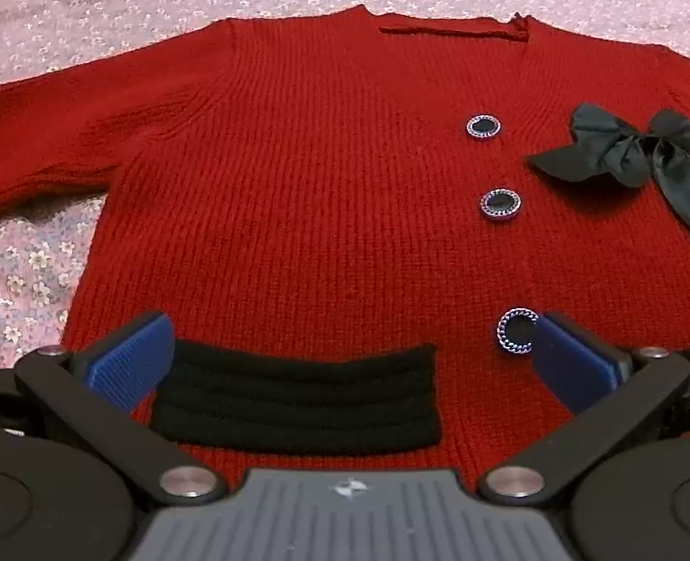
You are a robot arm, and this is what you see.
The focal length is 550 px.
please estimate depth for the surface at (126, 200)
Approximately 26.9 centimeters.
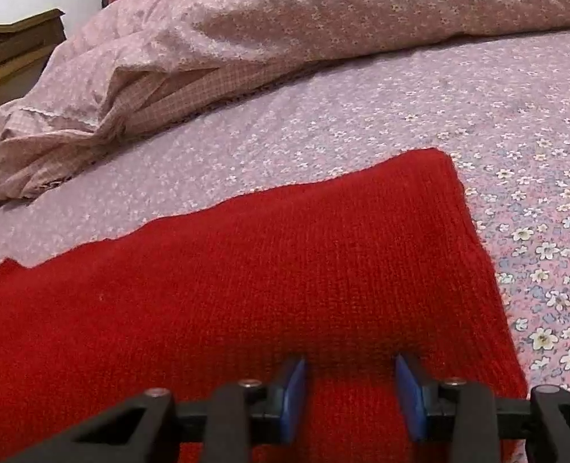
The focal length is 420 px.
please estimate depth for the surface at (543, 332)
Approximately 15.4 centimeters.
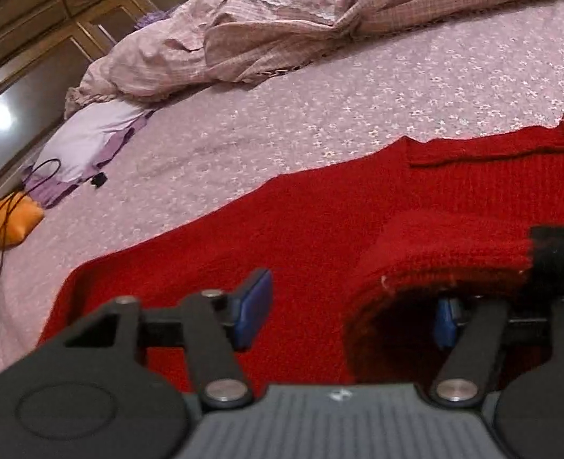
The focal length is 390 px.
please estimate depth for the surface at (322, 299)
Approximately 24.1 centimeters.
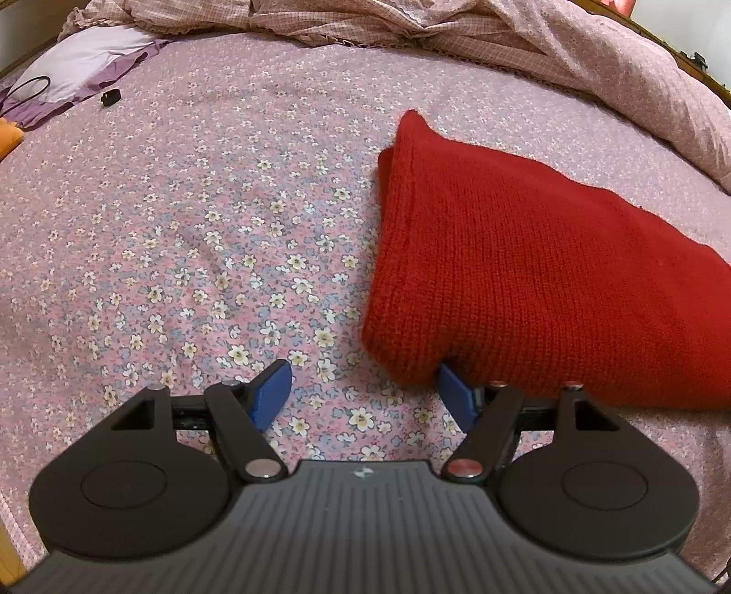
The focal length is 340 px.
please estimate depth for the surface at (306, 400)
Approximately 15.7 centimeters.
